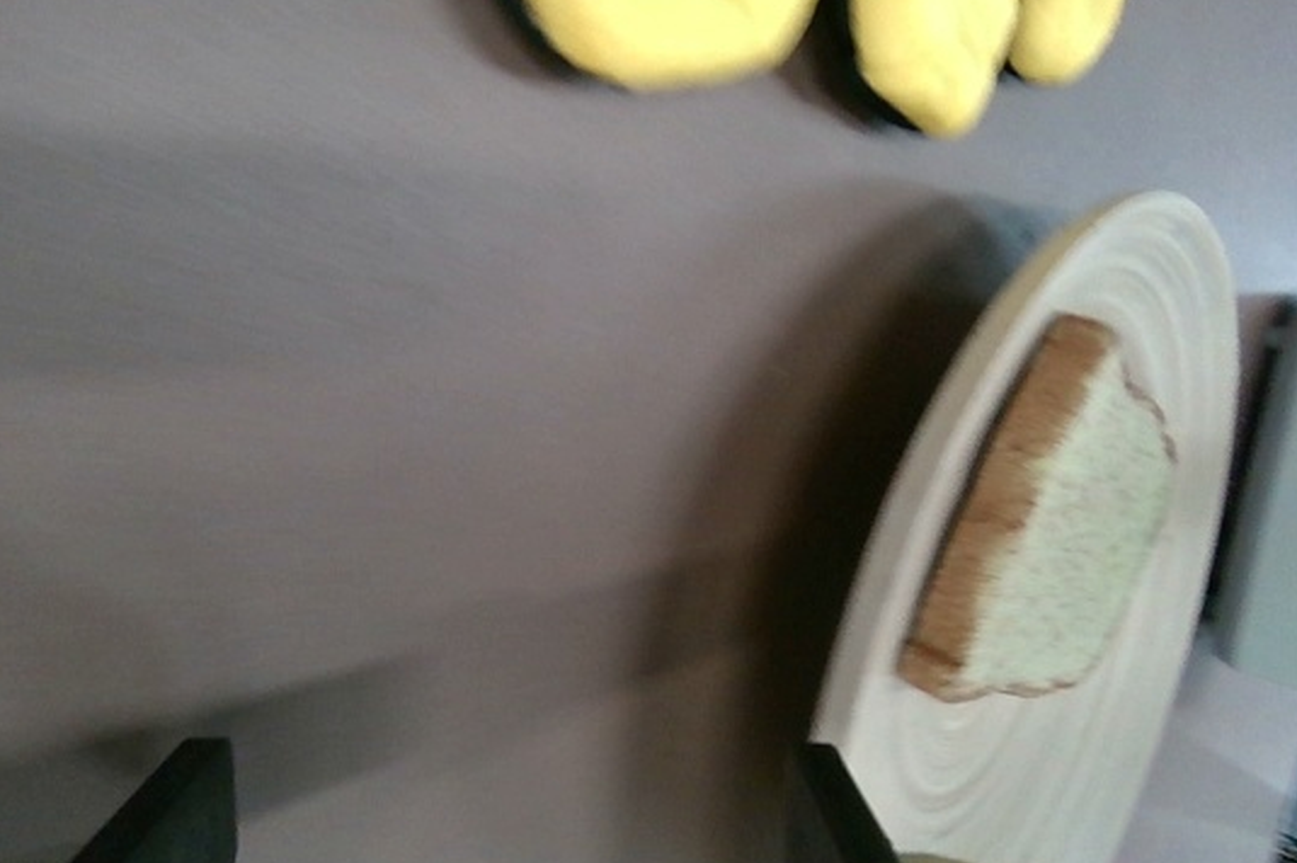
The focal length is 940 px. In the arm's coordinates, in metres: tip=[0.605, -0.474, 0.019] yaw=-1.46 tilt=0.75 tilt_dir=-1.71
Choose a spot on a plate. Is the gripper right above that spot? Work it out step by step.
Plate: at (1021, 789)
Going straight down, the gripper lands at: (432, 743)
Gap right in the picture ≈ 0.224 m
Gap up in the picture ≈ -0.105 m
Picture right, in the arm's axes = (cos(yaw), sin(yaw)) = (cos(-1.46), sin(-1.46)) = (0.111, -0.994)
Picture up, in the arm's axes = (-sin(yaw), cos(yaw)) = (0.994, 0.111)
Move = gap right × picture right + gap up × picture up = 0.224 × (0.111, -0.994) + (-0.105) × (0.994, 0.111) = (-0.080, -0.234) m
Target = tip + move = (0.605, -0.474) + (-0.080, -0.234) = (0.525, -0.708) m
Length of the move = √((-0.080)² + (-0.234)²) = 0.247 m
Lined up (within 0.02 m)? 0.247 ≥ 0.02, so no
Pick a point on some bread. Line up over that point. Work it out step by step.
Bread: at (1048, 541)
Going straight down, the gripper lands at: (432, 743)
Gap right in the picture ≈ 0.147 m
Gap up in the picture ≈ 0.016 m
Picture right, in the arm's axes = (cos(yaw), sin(yaw)) = (cos(-1.46), sin(-1.46)) = (0.111, -0.994)
Picture up, in the arm's axes = (-sin(yaw), cos(yaw)) = (0.994, 0.111)
Move = gap right × picture right + gap up × picture up = 0.147 × (0.111, -0.994) + 0.016 × (0.994, 0.111) = (0.032, -0.144) m
Target = tip + move = (0.605, -0.474) + (0.032, -0.144) = (0.637, -0.618) m
Length of the move = √(0.032² + (-0.144)²) = 0.148 m
Lined up before the move (within 0.02 m)? 0.148 ≥ 0.02, so no
